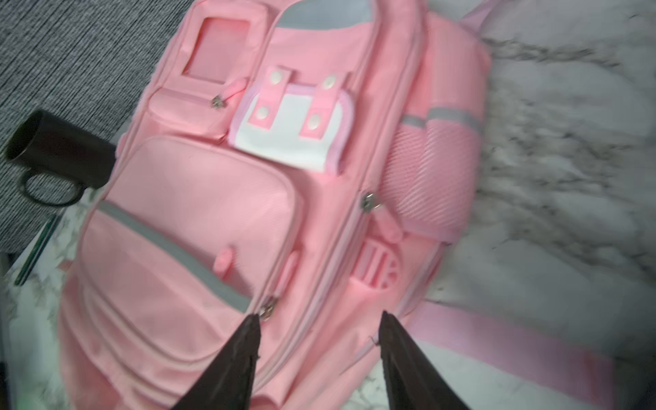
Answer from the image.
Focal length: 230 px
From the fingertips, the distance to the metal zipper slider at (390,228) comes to 8.8 centimetres.
